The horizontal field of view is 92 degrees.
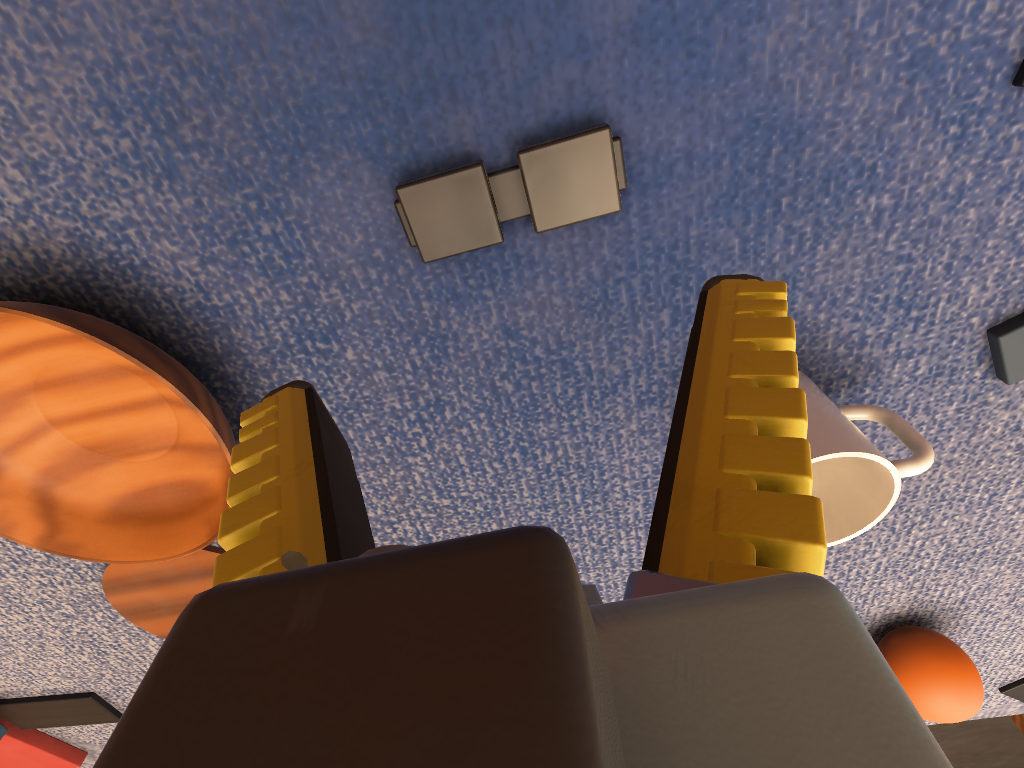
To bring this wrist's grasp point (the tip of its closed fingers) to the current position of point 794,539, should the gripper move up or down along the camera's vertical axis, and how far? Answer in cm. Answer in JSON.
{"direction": "down", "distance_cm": 2.3}

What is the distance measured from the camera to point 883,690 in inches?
1.58

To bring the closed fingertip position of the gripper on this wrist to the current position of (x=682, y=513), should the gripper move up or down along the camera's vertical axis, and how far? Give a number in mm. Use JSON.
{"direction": "down", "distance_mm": 22}

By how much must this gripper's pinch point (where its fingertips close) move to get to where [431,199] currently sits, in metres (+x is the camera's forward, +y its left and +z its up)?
(0.129, 0.043, 0.097)

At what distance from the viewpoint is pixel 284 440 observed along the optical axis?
11.6cm

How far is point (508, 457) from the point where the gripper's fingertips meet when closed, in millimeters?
266

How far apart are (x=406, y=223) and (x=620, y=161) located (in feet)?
0.41

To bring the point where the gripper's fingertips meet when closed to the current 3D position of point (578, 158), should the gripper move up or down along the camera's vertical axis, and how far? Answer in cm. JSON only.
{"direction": "up", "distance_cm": 11.5}

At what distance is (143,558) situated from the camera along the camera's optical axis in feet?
1.25

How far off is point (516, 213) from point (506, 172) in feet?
0.07

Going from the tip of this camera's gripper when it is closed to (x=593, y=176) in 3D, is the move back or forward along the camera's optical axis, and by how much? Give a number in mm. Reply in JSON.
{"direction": "forward", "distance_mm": 123}

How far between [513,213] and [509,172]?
22mm

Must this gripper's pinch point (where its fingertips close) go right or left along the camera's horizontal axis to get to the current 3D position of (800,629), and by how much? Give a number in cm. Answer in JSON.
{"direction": "right", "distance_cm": 2.7}

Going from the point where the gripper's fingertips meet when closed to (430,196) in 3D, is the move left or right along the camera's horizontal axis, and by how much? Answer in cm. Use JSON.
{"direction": "left", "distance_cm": 4.3}

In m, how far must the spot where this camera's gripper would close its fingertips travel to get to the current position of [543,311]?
0.19

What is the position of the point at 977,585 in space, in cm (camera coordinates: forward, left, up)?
(51.4, -48.0, -20.8)

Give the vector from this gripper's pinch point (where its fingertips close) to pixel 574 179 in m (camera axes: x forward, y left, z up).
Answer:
(0.124, -0.035, 0.106)

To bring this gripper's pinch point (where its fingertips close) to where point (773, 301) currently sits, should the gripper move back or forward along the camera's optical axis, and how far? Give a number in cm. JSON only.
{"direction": "back", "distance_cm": 3.3}

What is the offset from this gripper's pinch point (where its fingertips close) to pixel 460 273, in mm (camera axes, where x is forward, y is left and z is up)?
(169, 31, 66)

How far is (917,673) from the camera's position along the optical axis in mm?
501
